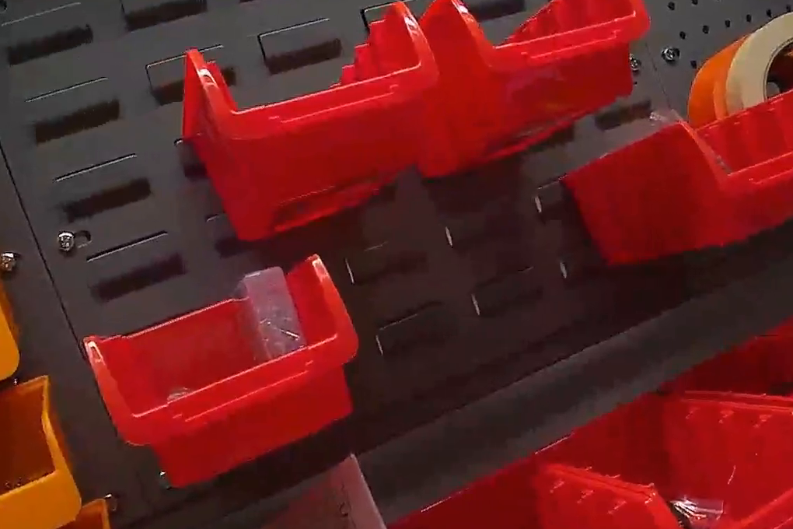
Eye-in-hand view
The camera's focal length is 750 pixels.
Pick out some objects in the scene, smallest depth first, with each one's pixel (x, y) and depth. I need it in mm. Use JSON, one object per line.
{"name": "red plastic bin", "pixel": [285, 164], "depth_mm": 332}
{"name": "red plastic bin", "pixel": [195, 388], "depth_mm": 411}

